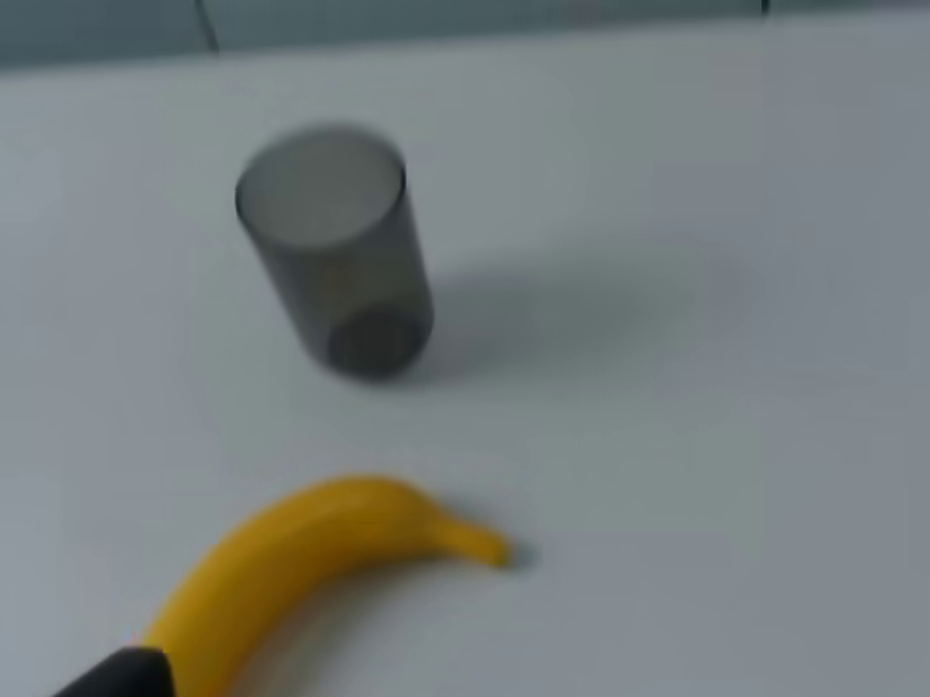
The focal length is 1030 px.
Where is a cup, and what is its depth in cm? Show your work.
Position in the image: (335, 250)
Opposite edges: (275, 288), (414, 219)
Apparent span = √((414 - 275)² + (288 - 219)²) = 155 px
Actual span ≈ 6.2 cm
Distance = focal length × actual span / apparent span = 1030 × 6.2 / 155 = 41.2 cm
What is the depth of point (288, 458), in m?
0.467
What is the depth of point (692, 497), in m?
0.446
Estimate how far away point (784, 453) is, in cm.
45.6
